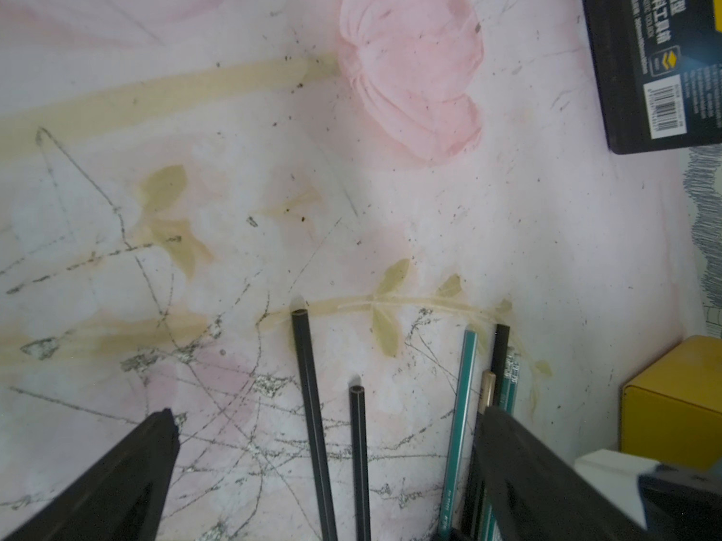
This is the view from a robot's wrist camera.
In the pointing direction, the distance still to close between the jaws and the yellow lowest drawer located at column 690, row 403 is one hundred twenty-eight millimetres.
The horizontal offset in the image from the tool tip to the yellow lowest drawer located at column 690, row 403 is three hundred thirteen millimetres right.
